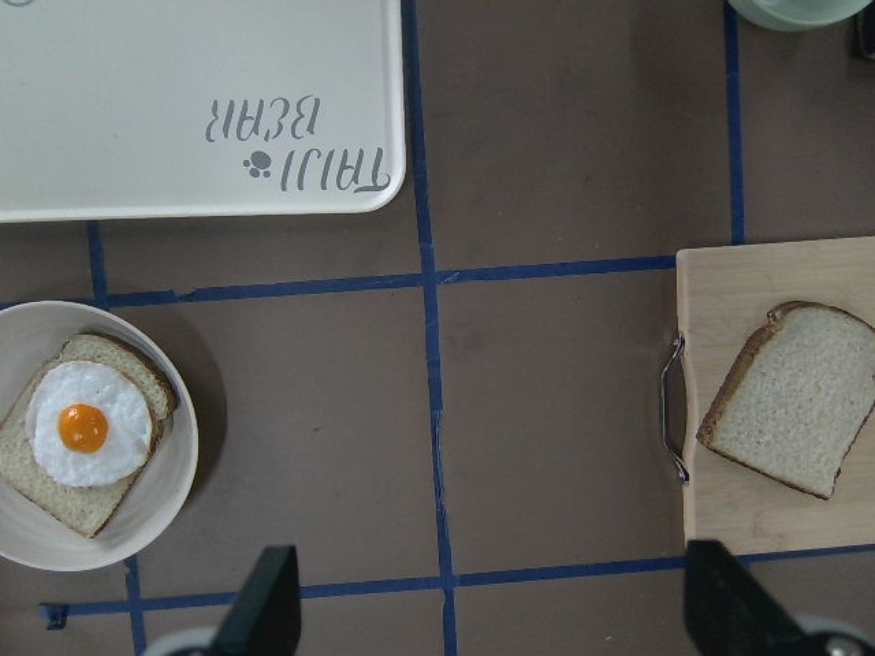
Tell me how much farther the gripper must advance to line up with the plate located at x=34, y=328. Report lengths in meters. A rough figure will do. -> 0.30
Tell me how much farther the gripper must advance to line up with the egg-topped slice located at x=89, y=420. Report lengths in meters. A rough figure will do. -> 0.29
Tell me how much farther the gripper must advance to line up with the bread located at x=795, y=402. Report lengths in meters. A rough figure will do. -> 0.31
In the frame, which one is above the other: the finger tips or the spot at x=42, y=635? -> The finger tips
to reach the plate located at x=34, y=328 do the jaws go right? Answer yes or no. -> No
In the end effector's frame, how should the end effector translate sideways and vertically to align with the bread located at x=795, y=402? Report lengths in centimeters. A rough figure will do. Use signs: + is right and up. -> (25, -3)
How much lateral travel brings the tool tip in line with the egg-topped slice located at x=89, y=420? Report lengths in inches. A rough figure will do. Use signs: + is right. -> -10
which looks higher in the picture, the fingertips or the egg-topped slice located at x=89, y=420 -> The egg-topped slice located at x=89, y=420
